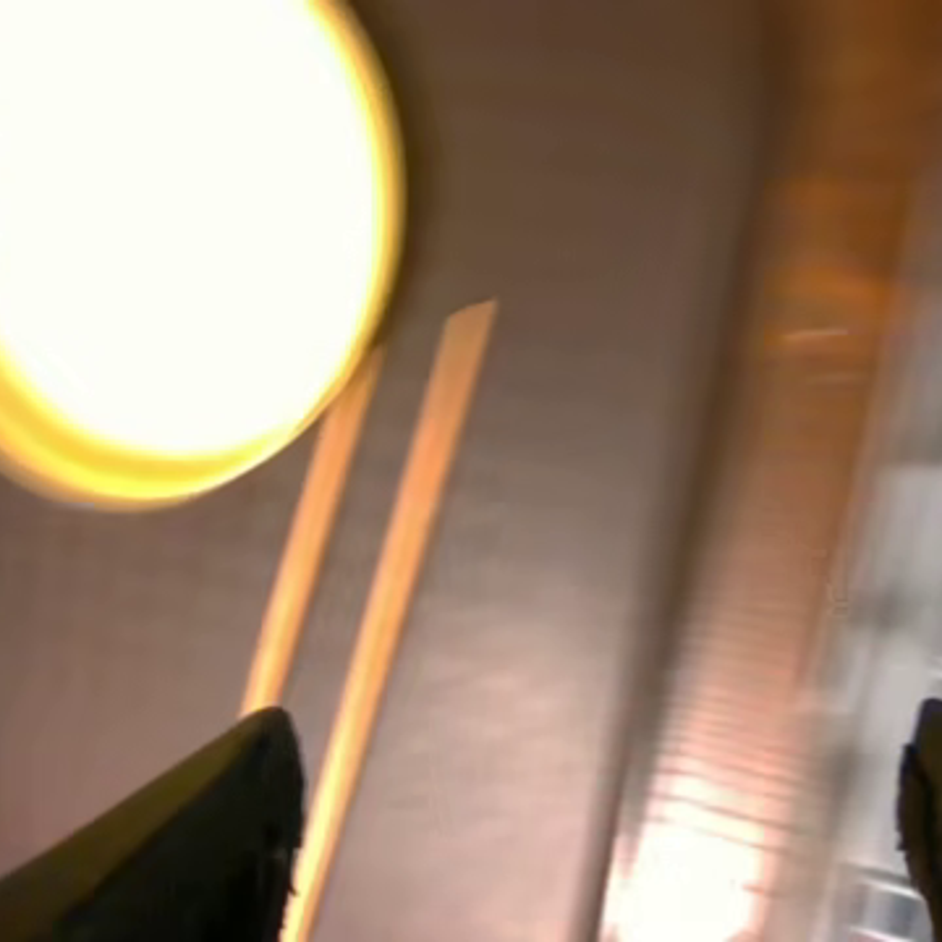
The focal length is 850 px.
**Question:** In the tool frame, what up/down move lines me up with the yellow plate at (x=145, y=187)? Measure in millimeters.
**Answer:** up 37

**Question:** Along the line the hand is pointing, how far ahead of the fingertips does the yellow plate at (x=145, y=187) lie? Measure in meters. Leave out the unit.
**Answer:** 0.238

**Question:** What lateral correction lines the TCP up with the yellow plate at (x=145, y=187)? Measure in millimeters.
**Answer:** left 158

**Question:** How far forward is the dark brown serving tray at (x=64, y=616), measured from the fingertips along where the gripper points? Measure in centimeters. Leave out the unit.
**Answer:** 19.5

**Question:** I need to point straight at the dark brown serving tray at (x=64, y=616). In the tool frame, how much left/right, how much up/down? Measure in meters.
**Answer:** left 0.201, down 0.114

